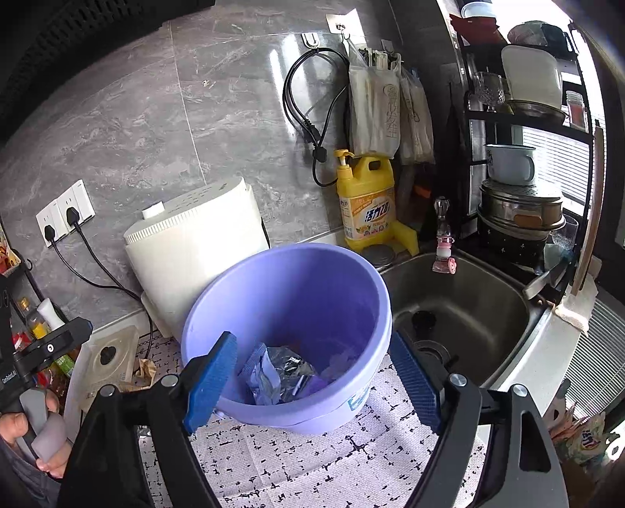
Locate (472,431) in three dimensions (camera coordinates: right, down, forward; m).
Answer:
(0.047, 0.047, 0.045)

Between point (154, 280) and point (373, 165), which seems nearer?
point (154, 280)

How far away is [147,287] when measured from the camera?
0.887 feet

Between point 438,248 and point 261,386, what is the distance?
374 mm

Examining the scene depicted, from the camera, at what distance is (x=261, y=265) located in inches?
10.99

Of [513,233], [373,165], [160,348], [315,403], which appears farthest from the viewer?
[373,165]

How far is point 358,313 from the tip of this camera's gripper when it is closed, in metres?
0.149

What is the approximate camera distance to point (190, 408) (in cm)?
6.0

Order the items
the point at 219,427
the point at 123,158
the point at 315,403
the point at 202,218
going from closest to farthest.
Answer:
the point at 315,403 → the point at 202,218 → the point at 219,427 → the point at 123,158

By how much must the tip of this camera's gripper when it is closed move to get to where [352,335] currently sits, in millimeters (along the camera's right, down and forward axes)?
(50, 50, 171)

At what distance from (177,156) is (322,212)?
0.357m

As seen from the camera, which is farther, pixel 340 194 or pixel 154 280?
pixel 340 194

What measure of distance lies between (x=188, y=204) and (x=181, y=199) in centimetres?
8.8

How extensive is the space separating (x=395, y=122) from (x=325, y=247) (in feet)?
1.282

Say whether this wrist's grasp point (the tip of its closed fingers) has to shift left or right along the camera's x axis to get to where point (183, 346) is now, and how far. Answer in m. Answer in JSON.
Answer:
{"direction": "left", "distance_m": 0.121}

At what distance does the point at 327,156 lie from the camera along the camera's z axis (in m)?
0.508

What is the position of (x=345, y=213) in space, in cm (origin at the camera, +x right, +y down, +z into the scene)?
(7.4, -12.4, 53.4)

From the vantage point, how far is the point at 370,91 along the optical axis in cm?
40.3

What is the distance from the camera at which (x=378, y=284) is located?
0.197m

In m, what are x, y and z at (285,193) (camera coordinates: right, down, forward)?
(-0.059, -0.165, 0.513)

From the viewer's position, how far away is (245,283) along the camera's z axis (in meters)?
0.278

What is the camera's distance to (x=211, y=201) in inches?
9.74

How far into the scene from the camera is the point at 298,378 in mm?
210

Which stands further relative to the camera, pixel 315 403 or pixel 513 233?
pixel 513 233

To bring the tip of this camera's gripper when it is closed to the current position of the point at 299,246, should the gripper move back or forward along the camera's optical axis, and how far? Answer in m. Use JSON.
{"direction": "forward", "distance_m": 0.144}

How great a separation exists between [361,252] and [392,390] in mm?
343

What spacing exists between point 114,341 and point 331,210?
0.637 m
